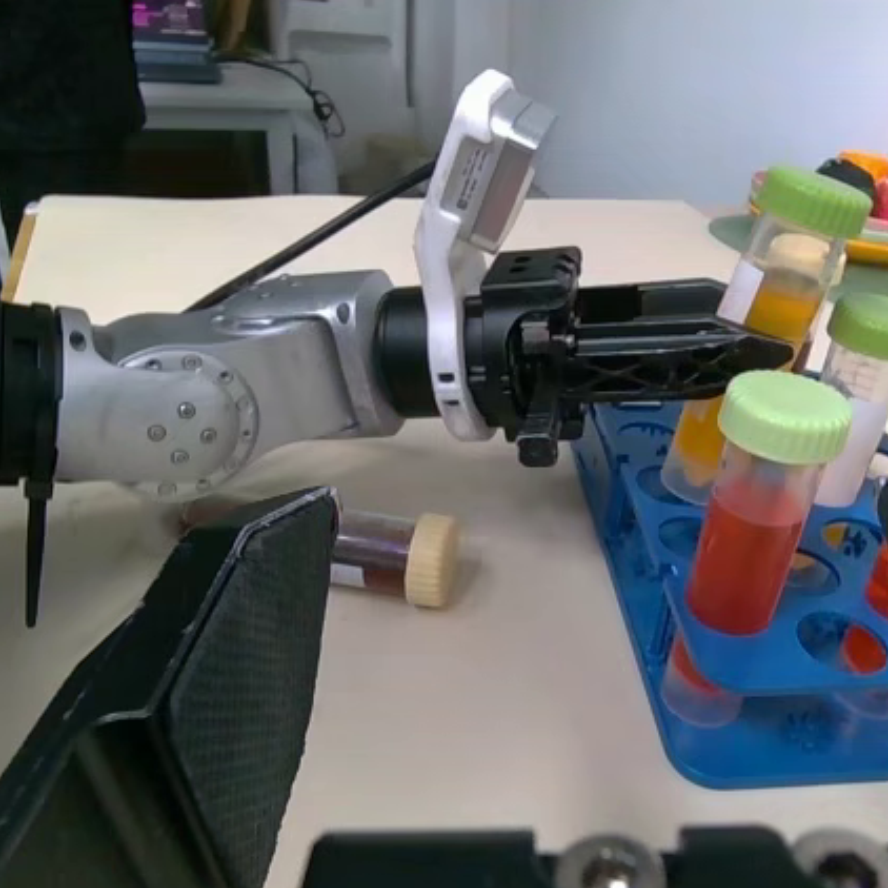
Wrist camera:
Which half of a mirrored copy of this photo contains the green cap near 781,417, right or left? -> left
With col = int(2 * x / width), which index would the blue rack near 817,722 get, column 0 or column 1? -> column 1
